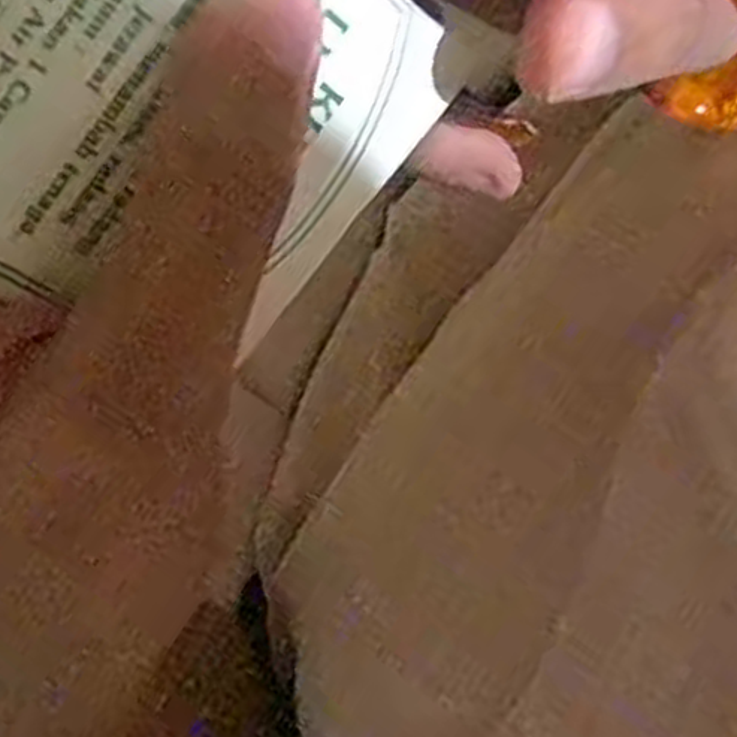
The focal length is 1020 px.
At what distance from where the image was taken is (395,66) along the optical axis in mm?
127

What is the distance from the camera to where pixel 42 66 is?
0.10m

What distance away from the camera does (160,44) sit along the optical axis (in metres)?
0.11

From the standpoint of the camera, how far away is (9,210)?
0.354 ft

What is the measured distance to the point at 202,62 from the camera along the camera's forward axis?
0.367 ft

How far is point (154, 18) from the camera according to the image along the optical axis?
0.11m

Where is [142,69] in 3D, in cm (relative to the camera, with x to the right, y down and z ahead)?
(-2.5, -3.4, 10.9)

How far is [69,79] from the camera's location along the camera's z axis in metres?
0.10

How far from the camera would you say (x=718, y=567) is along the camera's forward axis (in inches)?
7.10

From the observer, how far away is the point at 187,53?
111 mm

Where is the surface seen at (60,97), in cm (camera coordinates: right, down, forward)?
(-3.3, -2.9, 10.5)

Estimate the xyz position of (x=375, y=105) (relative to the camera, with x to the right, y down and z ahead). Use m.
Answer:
(0.001, -0.034, 0.128)
